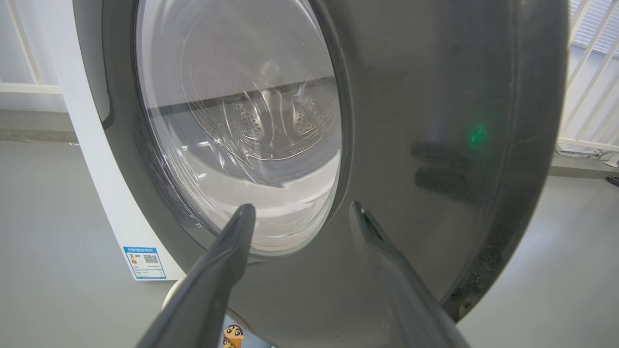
The camera is separated from the spot at (64, 143) by 108.5 cm.
The spot at (576, 133) has a depth from the camera of 137.7 cm.
Of the two, the spot at (108, 329) and the spot at (560, 193), the one nearest the camera is the spot at (108, 329).
Looking through the camera, the spot at (562, 185) is about 128.5 cm away.
By my estimate, the spot at (156, 288) is 54.8 cm from the camera.
Measured from the camera, the spot at (578, 212) is 106.0 cm away.
